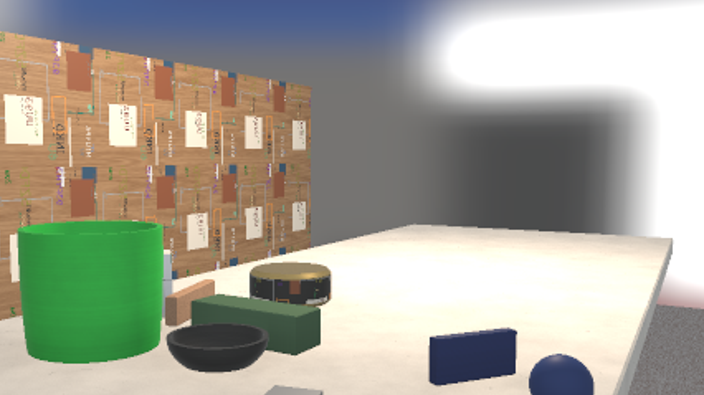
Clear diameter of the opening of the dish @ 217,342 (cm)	6.8 centimeters
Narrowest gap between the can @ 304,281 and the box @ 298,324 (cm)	8.6 centimeters
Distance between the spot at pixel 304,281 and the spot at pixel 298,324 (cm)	15.7 centimeters
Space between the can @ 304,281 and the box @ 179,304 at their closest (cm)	3.7 centimeters
